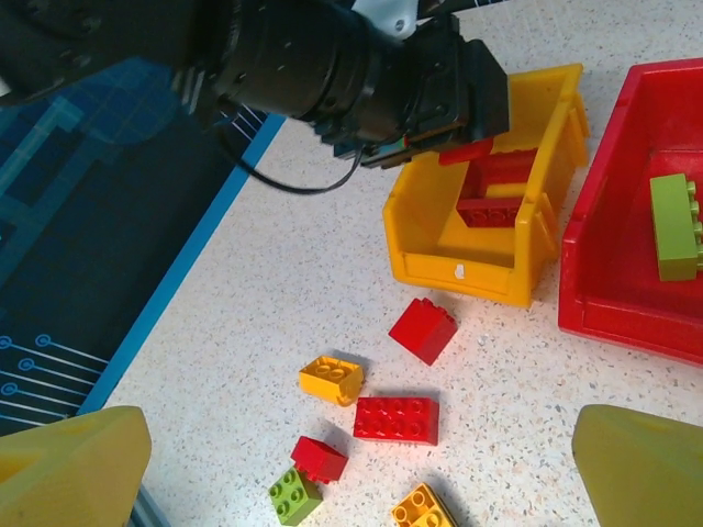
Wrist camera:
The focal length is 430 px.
**Question:** Which way must the red cube seen at 423,331 move, left or right in the image, to line up with the gripper?
**Answer:** left

**Question:** In the frame, is the bin seen at 450,265 right or left of the jaws?
**Answer:** right

**Question:** Would the gripper's fingertips be past the bin seen at 450,265 after a 99 mm push forward? Answer yes or no.
**Answer:** no

